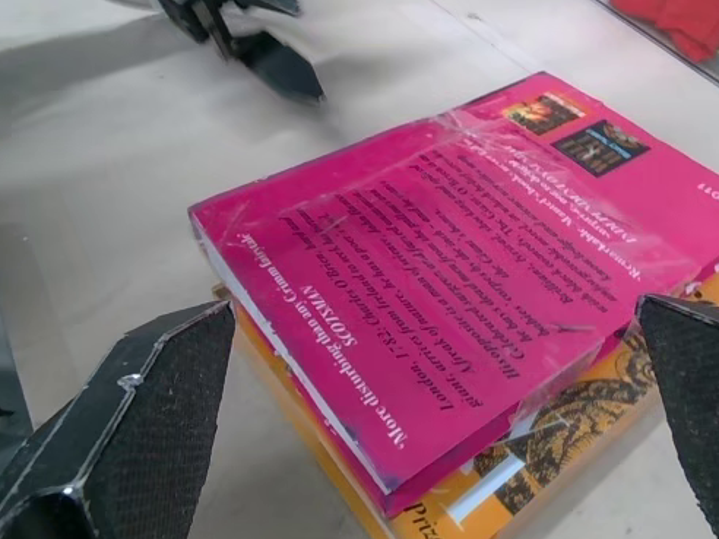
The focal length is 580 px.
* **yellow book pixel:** (563, 473)
